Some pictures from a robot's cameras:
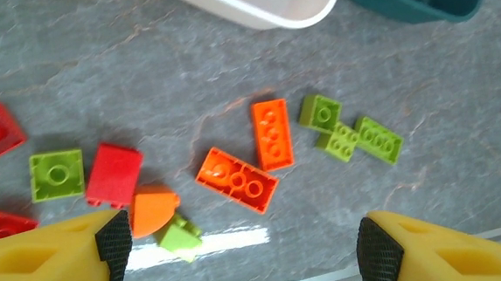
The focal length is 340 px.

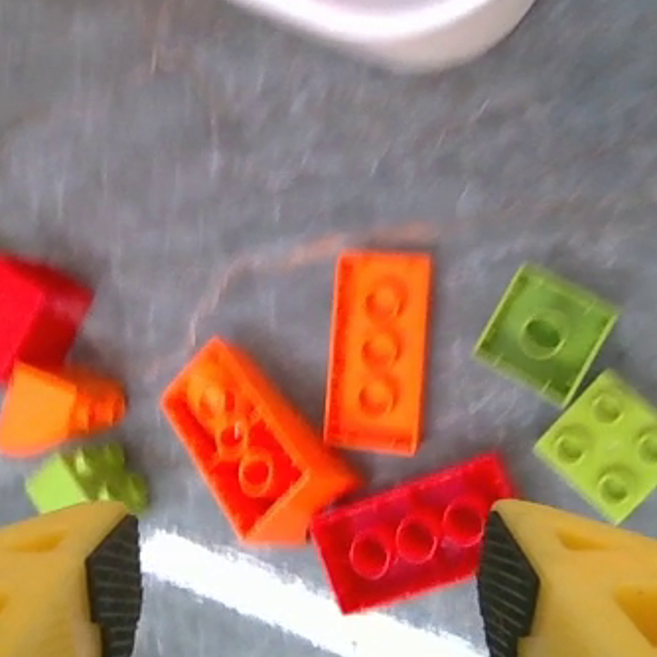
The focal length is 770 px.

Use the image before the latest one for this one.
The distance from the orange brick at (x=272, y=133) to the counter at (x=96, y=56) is 167 mm.
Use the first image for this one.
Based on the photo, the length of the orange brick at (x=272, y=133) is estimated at 65 mm.
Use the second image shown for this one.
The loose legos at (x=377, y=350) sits 261 mm from the camera.
